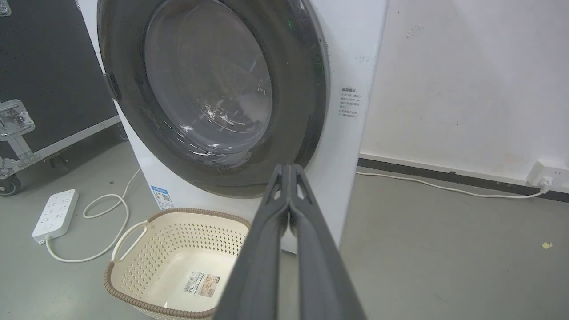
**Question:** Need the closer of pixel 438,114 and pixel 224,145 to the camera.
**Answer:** Pixel 224,145

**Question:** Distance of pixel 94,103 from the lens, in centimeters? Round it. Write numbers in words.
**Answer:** One hundred three centimetres

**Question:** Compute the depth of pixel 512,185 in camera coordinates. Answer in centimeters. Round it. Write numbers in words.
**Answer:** Seventy-nine centimetres

